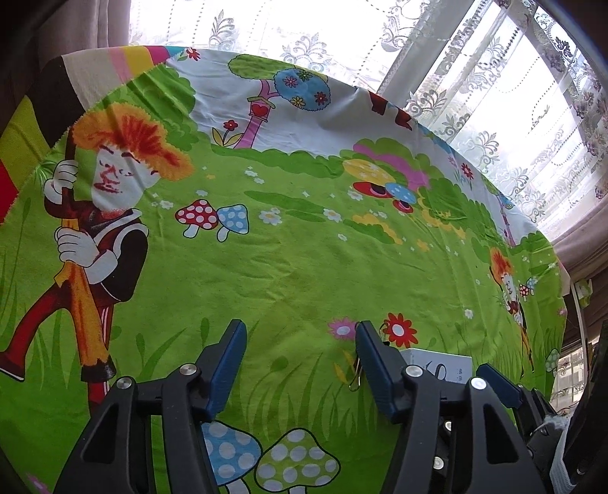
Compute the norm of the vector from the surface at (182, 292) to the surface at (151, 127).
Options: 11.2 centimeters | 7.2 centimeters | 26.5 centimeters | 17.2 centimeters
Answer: 17.2 centimeters
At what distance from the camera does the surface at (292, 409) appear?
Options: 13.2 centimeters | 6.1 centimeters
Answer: 13.2 centimeters
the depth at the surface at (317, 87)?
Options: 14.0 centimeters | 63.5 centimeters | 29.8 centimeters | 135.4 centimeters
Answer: 29.8 centimeters
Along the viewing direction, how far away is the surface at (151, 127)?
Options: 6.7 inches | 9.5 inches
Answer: 6.7 inches
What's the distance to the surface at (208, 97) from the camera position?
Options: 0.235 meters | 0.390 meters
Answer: 0.235 meters
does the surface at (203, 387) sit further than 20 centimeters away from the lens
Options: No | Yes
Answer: No
